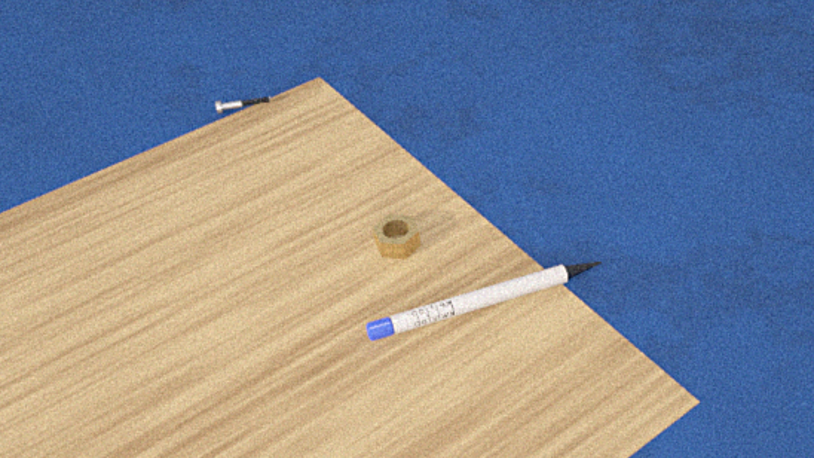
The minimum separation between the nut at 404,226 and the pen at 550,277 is 0.035 m.
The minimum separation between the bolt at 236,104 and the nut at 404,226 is 0.131 m.
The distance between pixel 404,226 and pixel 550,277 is 0.076 m.
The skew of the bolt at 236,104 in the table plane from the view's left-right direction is 10°.
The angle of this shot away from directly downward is 47°.
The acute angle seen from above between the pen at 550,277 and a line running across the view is 17°.
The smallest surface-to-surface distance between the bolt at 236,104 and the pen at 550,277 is 0.183 m.
